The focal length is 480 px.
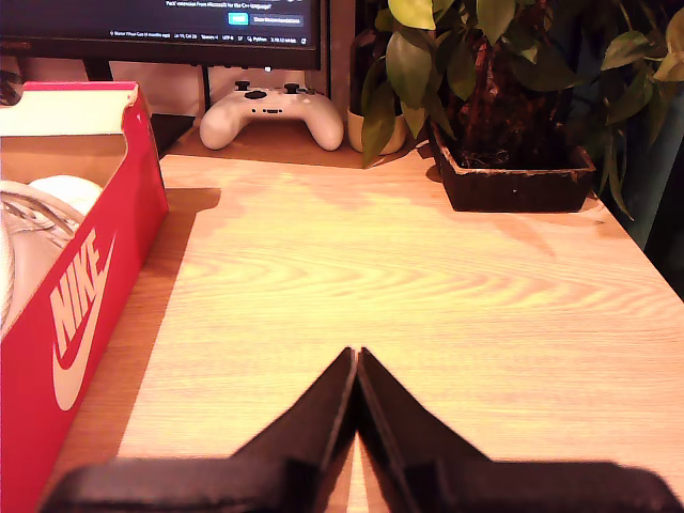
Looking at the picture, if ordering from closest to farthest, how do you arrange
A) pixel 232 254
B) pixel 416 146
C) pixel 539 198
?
pixel 232 254 → pixel 539 198 → pixel 416 146

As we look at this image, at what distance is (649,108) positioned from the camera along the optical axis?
0.391 meters

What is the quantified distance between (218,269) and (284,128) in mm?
290

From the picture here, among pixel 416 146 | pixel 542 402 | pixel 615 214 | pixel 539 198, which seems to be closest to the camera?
pixel 542 402

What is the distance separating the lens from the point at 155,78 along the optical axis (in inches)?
23.47

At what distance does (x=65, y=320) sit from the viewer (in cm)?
24.5

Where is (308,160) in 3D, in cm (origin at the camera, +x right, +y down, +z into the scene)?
(-4.4, -10.4, 52.8)

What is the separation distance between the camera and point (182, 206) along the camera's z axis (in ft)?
1.459

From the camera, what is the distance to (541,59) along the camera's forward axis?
0.387m

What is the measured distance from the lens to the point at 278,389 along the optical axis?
0.277 m

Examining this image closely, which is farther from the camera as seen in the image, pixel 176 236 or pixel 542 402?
pixel 176 236

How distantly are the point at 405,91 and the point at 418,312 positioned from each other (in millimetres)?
191

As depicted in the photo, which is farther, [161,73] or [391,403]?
[161,73]

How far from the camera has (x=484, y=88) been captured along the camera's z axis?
17.22 inches

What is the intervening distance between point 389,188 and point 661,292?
0.795 ft

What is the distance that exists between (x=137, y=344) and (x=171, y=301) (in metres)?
0.042

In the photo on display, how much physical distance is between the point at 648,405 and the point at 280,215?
0.997ft

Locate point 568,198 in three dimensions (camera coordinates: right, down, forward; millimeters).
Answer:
(194, -52, 432)

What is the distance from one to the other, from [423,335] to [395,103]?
10.36 inches

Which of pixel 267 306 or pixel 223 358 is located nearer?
pixel 223 358

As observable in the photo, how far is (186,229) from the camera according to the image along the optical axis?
0.414 meters

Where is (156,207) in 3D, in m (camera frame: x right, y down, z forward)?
(-0.159, -0.040, 0.404)

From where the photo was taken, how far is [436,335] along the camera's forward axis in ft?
1.028
